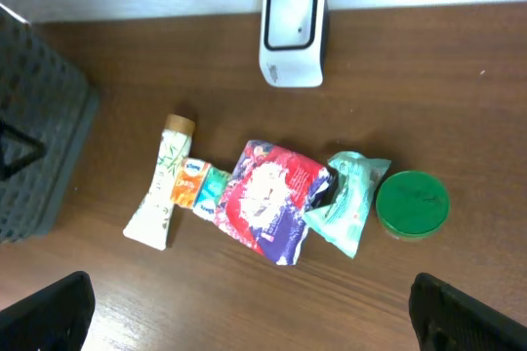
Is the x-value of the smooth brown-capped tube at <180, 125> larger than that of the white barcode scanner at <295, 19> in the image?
no
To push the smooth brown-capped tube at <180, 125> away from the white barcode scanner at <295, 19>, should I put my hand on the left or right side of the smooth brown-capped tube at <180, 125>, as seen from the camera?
right
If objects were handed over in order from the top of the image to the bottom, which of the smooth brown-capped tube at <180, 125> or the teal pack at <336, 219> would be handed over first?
the smooth brown-capped tube
